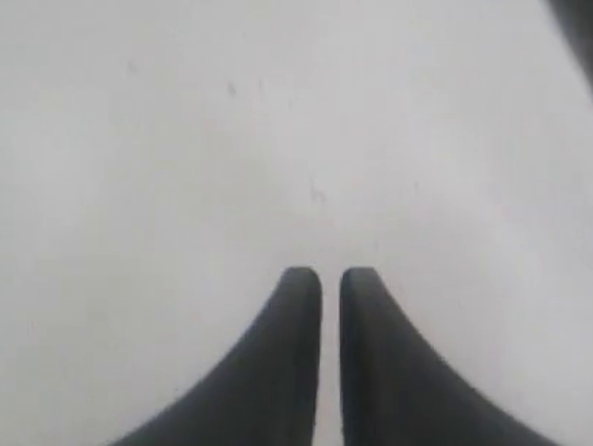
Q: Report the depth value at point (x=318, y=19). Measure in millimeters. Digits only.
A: 613
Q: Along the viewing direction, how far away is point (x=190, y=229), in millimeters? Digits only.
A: 655
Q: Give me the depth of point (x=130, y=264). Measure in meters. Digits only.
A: 0.662
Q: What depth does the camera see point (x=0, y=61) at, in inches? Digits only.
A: 23.9
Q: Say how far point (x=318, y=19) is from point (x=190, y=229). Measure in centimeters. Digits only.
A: 22.1
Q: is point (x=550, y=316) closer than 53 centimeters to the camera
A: No
